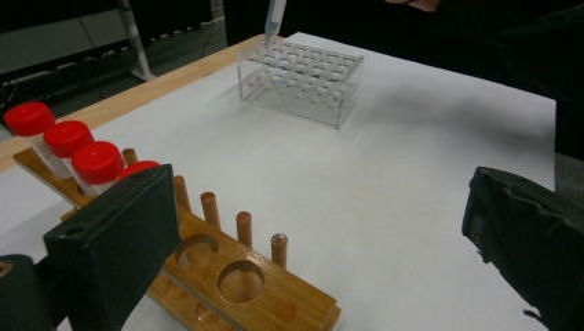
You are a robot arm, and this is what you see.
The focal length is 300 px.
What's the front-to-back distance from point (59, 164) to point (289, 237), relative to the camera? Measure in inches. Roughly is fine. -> 3
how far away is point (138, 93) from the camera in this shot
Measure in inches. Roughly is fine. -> 19
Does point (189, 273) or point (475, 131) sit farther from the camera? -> point (475, 131)
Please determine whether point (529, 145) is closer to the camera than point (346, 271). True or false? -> False
